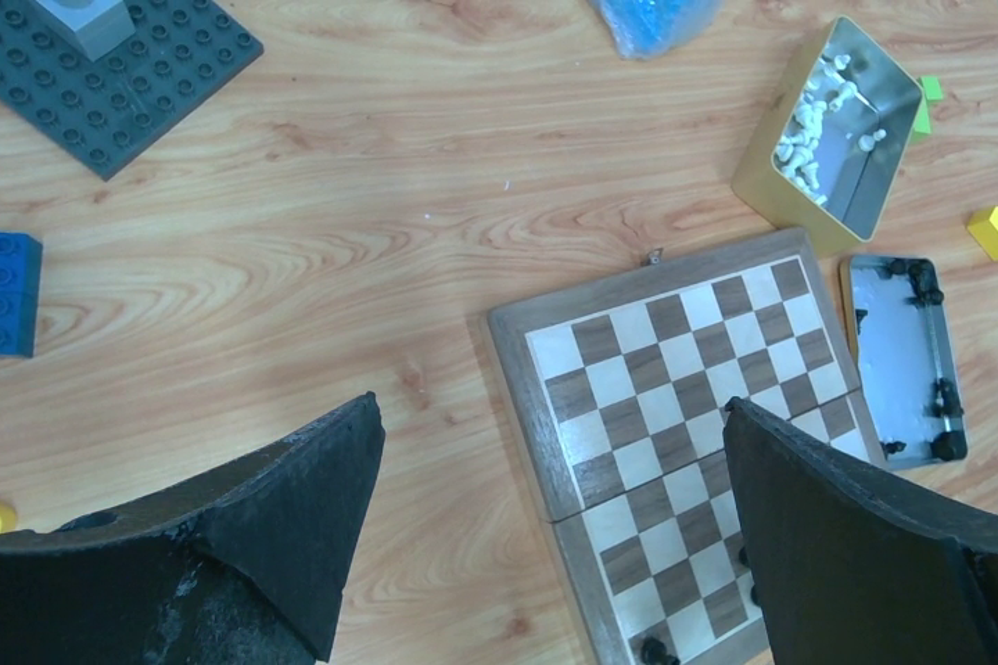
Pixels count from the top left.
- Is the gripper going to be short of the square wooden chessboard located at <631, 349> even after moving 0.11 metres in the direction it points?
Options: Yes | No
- Yes
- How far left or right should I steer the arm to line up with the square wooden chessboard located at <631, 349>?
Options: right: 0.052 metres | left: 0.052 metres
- right: 0.052 metres
